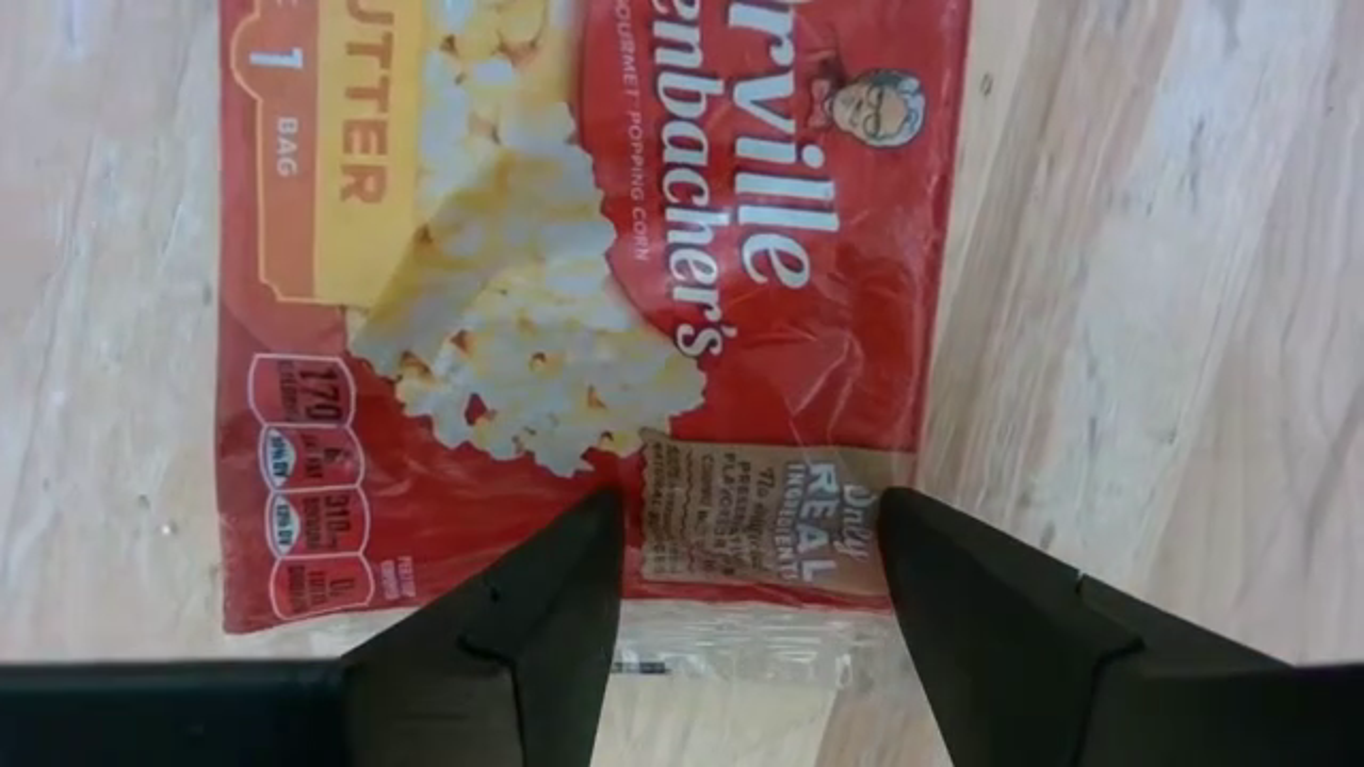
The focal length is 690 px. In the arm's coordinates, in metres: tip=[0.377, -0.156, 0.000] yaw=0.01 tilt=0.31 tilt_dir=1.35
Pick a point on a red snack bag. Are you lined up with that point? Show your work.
Red snack bag: pixel (585, 203)
Where the gripper would land: (751, 511)
Offset right in the picture ≈ -0.025 m
Offset up in the picture ≈ 0.044 m
Picture right, in the arm's axes = (cos(yaw), sin(yaw)) = (cos(0.01), sin(0.01)) = (1.000, 0.010)
Picture up, in the arm's axes = (-sin(yaw), cos(yaw)) = (-0.010, 1.000)
Move = offset right × picture right + offset up × picture up = -0.025 × (1.000, 0.010) + 0.044 × (-0.010, 1.000) = (-0.025, 0.044) m
Target = tip + move = (0.377, -0.156) + (-0.025, 0.044) = (0.352, -0.112) m
Distance to move = √((-0.025)² + 0.044²) = 0.051 m
Lined up (within 0.02 m)? 0.051 ≥ 0.02, so no
